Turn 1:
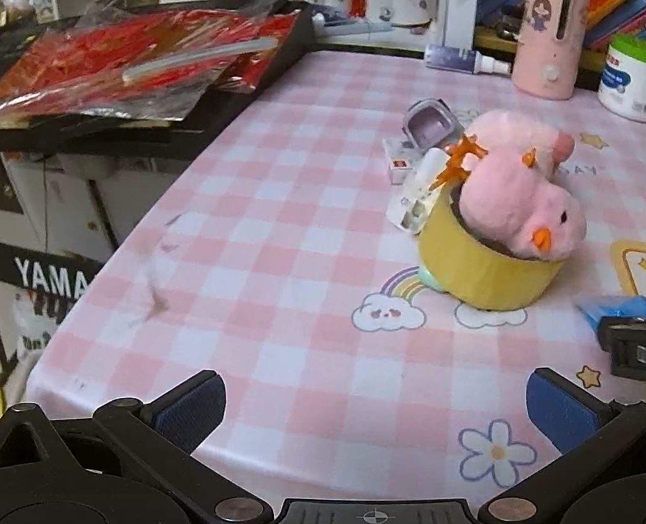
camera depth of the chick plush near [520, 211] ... 236 millimetres.
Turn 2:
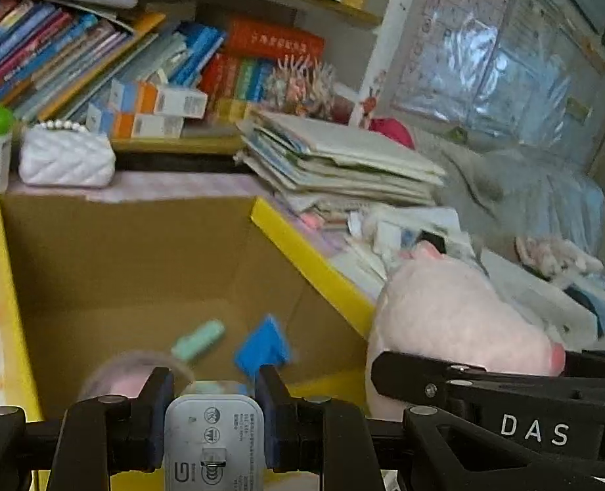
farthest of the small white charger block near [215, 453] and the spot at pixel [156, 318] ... The spot at pixel [156, 318].
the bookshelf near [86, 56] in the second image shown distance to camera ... 659 millimetres.
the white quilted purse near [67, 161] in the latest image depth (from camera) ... 574 millimetres.
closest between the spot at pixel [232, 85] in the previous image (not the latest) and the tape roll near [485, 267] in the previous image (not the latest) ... The tape roll near [485, 267] in the previous image (not the latest).
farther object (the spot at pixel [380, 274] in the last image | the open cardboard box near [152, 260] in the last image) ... The spot at pixel [380, 274] in the last image.
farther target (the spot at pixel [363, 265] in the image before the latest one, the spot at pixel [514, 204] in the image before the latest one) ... The spot at pixel [363, 265] in the image before the latest one.
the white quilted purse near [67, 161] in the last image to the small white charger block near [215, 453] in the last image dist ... 567 millimetres.
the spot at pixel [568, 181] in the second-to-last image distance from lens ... 391 millimetres.
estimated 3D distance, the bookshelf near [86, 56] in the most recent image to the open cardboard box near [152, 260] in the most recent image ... 426 millimetres.
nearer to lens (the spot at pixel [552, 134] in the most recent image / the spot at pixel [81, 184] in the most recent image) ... The spot at pixel [81, 184] in the most recent image.
